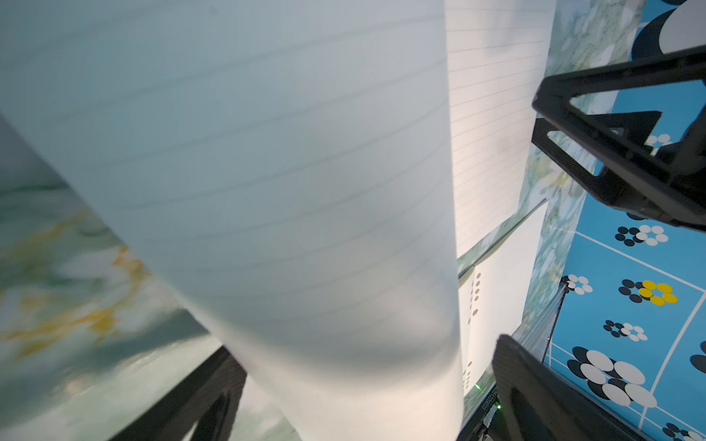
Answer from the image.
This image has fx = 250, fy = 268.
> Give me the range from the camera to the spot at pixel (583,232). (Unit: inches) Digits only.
20
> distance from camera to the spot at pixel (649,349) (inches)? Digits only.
19
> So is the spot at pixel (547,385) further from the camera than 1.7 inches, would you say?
Yep.
